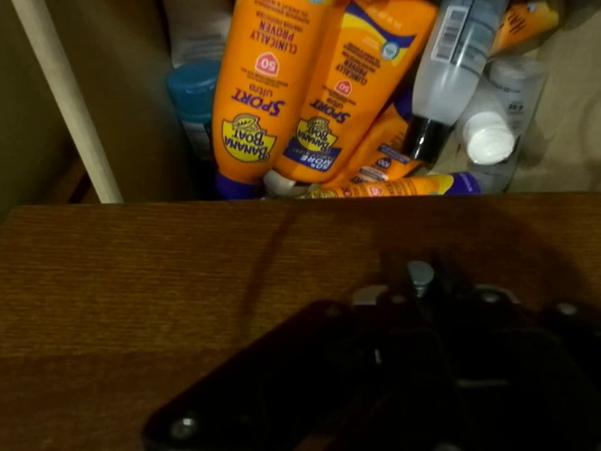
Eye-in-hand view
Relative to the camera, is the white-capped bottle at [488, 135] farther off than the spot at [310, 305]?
Yes
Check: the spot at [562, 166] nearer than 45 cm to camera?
Yes
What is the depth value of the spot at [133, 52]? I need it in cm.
Approximately 26.4 cm
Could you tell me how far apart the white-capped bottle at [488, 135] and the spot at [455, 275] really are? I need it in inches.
Approximately 6.8 in
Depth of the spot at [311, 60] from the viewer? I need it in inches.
Approximately 11.3 in
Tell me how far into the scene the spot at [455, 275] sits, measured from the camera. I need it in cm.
Approximately 14.2 cm
